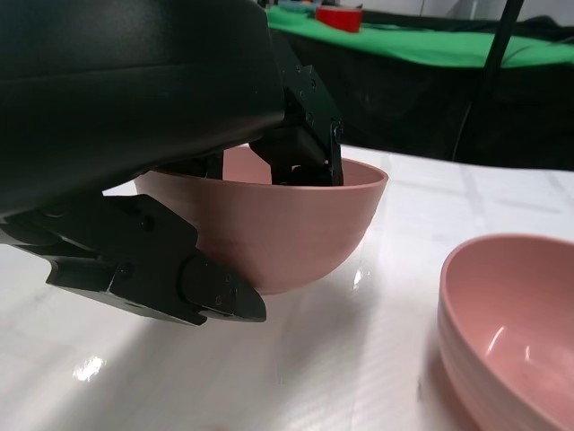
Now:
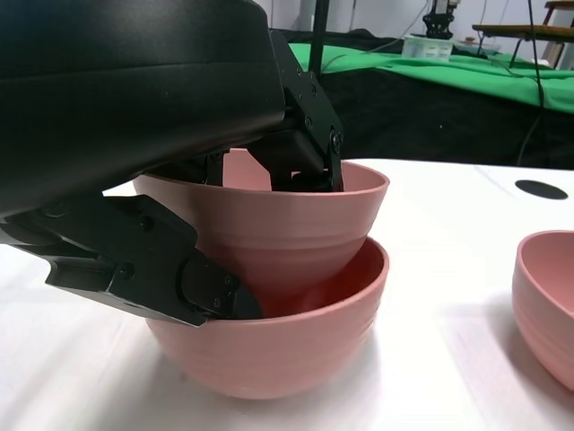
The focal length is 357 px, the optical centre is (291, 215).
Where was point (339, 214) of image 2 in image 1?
moved
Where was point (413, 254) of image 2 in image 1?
out of view
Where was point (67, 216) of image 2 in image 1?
on the gripper
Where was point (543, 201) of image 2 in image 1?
out of view
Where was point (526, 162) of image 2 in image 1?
out of view
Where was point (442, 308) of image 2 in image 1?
out of view
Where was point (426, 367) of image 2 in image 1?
out of view
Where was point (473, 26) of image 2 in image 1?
out of view
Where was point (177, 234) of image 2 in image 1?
on the gripper
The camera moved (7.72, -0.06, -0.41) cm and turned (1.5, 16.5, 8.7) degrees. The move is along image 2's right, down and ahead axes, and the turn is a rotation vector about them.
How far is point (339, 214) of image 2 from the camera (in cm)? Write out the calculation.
Same point in image 1: it moved, so can't triangulate
Depth ≈ 12.2 cm
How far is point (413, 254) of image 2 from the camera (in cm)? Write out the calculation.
Same point in image 1: out of view, so can't triangulate
Depth ≈ 30.1 cm
